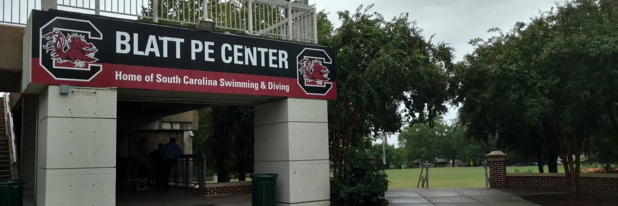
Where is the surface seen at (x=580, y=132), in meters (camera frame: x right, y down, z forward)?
(8.06, 0.86, 14.71)

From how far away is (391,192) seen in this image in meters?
16.3

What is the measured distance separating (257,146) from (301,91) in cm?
205

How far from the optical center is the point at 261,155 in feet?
39.6

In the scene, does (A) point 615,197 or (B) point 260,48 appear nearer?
(B) point 260,48

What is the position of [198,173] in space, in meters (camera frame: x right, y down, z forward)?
(-3.21, 2.04, 14.42)

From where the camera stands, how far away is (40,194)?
8.64 meters

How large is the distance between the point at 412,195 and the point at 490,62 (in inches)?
183

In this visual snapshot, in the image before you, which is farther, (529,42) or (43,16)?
(529,42)

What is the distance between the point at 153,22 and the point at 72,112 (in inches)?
92.3

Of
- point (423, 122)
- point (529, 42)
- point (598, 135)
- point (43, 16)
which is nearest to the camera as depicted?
point (43, 16)

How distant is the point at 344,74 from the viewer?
1338 centimetres

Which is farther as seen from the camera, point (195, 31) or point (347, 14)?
point (347, 14)

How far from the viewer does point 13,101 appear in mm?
16172

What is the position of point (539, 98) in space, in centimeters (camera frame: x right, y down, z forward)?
(555, -11, 1193)

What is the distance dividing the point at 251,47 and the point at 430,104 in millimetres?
6287

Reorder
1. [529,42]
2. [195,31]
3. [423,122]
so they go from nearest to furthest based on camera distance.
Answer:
[195,31], [529,42], [423,122]

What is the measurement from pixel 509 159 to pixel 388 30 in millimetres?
62662

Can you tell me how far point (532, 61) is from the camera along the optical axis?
12734 millimetres

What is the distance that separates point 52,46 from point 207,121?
49.3ft

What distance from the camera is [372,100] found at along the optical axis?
41.9ft

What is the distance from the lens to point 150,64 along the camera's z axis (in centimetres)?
941

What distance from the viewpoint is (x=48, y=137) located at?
827 cm
